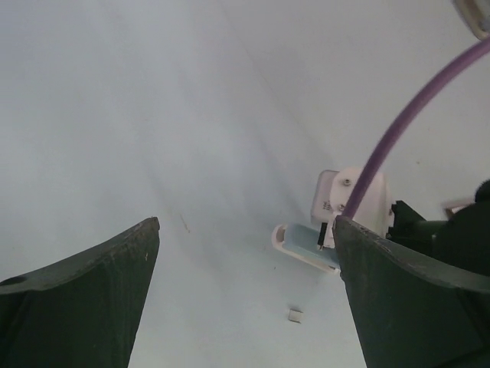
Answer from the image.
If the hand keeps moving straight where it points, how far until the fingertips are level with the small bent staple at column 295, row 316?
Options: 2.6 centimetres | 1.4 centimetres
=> 2.6 centimetres
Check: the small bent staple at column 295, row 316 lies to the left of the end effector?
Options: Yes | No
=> No
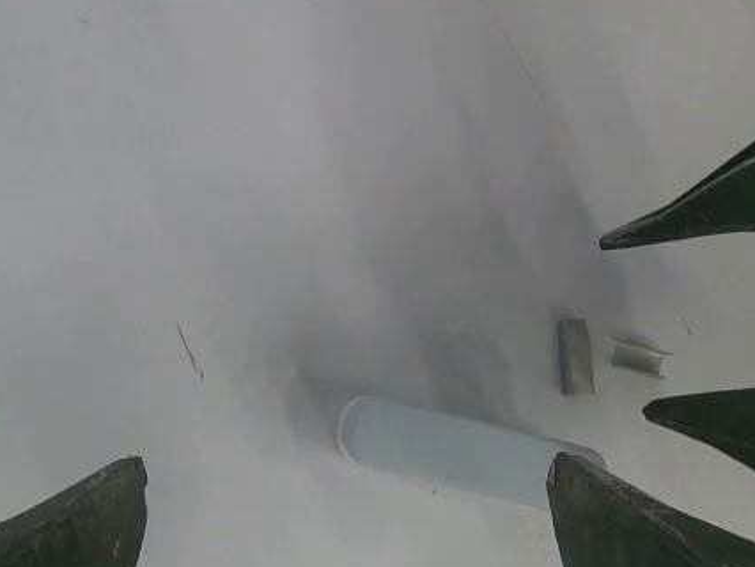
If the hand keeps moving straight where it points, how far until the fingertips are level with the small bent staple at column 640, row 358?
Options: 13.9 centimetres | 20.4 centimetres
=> 13.9 centimetres
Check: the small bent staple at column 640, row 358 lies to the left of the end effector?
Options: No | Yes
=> No
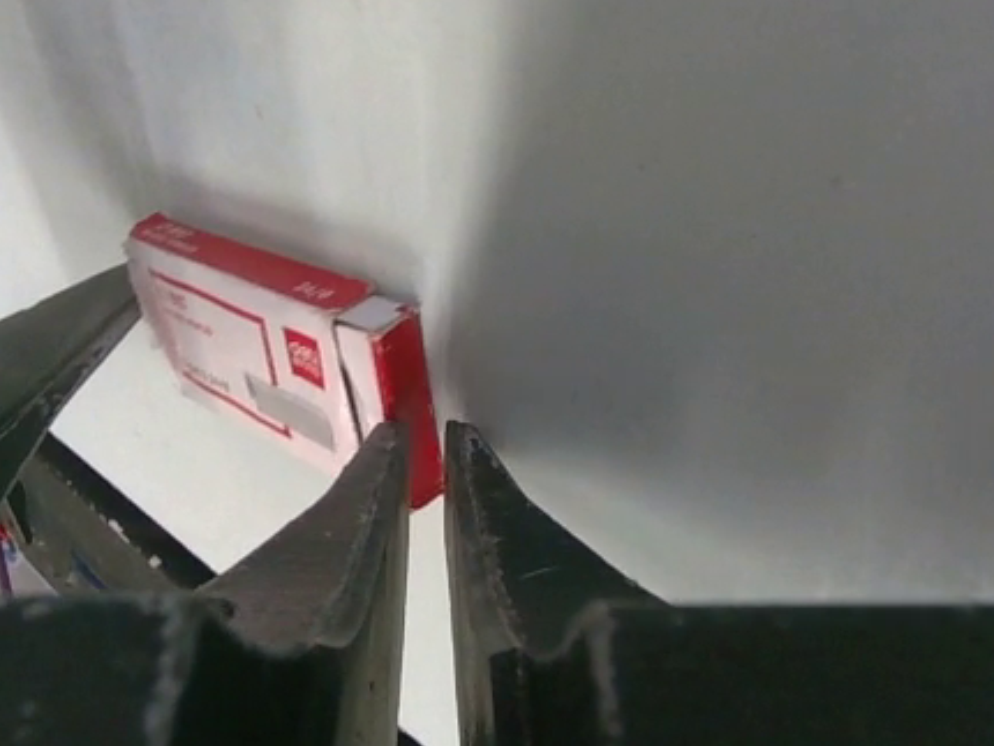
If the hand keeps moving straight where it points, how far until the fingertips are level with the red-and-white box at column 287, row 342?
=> 1.6 centimetres
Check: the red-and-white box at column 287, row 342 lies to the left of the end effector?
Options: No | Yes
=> Yes
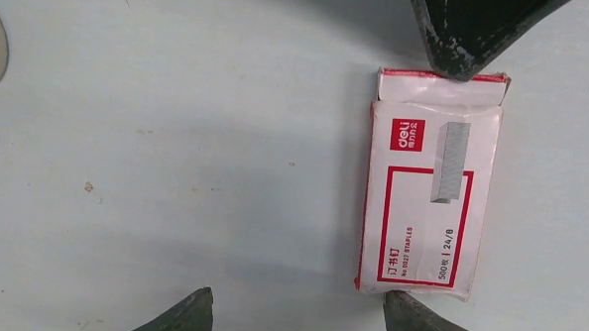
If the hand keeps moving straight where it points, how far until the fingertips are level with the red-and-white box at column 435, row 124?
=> 1.4 centimetres
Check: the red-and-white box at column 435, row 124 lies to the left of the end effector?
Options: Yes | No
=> No
